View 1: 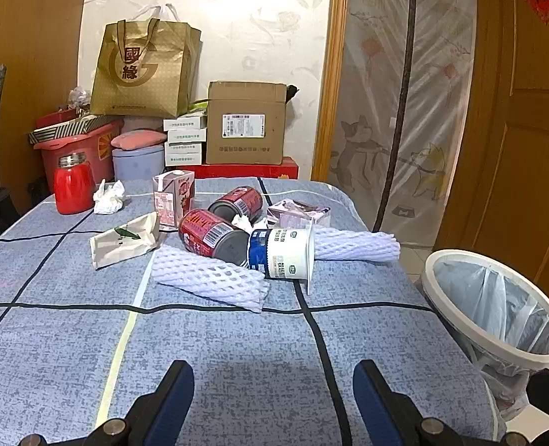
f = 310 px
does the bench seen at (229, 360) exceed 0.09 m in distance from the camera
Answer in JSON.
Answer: {"answer": true}
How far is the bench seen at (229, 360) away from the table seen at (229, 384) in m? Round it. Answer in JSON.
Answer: {"answer_m": 0.02}
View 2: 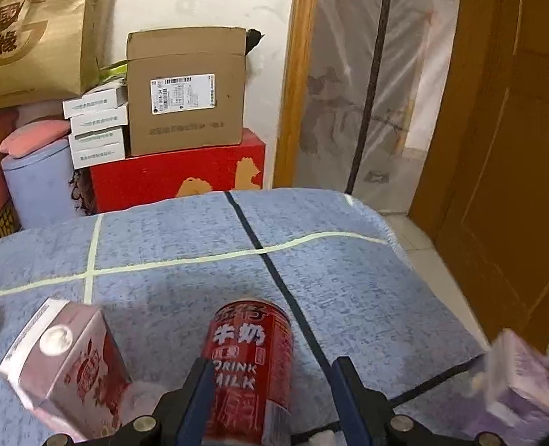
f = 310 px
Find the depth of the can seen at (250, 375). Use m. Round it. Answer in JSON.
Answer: {"answer_m": 0.12}
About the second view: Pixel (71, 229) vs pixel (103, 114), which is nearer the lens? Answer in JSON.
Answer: {"answer": "pixel (71, 229)"}
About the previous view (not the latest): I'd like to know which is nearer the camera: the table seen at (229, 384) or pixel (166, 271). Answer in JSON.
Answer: {"answer": "table seen at (229, 384)"}
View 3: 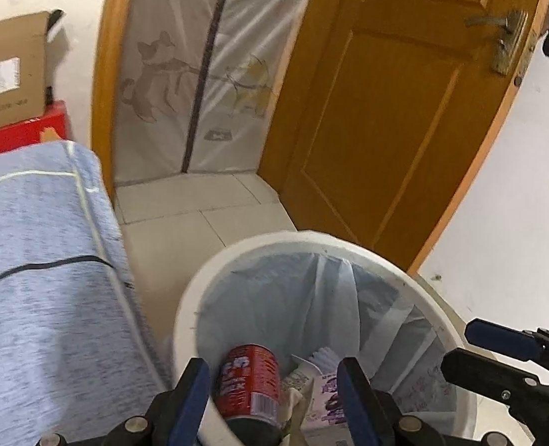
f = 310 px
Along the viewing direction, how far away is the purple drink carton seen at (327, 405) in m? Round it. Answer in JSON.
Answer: {"answer_m": 0.22}
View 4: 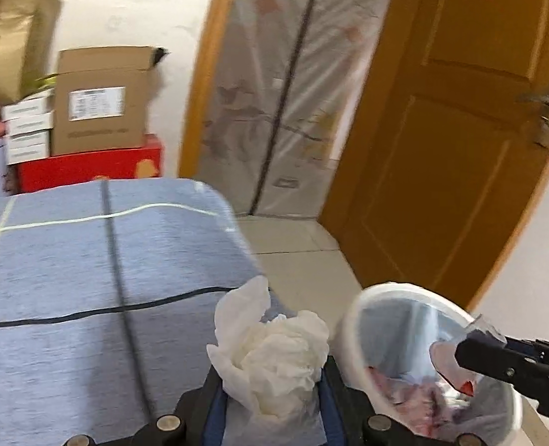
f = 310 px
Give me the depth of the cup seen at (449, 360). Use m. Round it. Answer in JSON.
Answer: {"answer_m": 0.16}
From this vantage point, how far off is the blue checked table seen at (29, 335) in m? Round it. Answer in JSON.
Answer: {"answer_m": 0.18}
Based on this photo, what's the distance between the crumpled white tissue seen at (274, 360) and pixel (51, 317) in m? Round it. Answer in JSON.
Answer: {"answer_m": 0.22}
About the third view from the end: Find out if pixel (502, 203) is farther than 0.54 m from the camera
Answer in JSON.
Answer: {"answer": true}
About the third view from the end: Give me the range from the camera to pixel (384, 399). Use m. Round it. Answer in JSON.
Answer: {"answer_m": 0.08}
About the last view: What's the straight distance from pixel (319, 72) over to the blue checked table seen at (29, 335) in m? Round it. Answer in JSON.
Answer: {"answer_m": 1.42}
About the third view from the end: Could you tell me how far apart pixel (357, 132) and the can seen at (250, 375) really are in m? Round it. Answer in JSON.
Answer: {"answer_m": 1.26}
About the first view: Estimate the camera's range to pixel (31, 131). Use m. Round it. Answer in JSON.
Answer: {"answer_m": 0.72}
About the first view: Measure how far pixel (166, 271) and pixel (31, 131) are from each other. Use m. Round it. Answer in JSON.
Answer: {"answer_m": 0.88}
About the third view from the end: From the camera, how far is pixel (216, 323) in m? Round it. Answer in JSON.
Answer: {"answer_m": 0.16}
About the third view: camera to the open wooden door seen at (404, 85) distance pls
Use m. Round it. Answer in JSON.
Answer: {"answer_m": 0.73}
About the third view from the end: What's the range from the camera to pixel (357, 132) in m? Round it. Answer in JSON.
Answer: {"answer_m": 1.24}
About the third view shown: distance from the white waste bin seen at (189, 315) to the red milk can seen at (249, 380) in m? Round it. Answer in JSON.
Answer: {"answer_m": 0.07}
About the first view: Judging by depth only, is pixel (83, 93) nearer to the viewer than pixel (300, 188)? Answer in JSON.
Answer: {"answer": false}
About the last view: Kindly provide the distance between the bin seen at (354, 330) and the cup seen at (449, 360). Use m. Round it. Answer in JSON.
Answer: {"answer_m": 0.11}
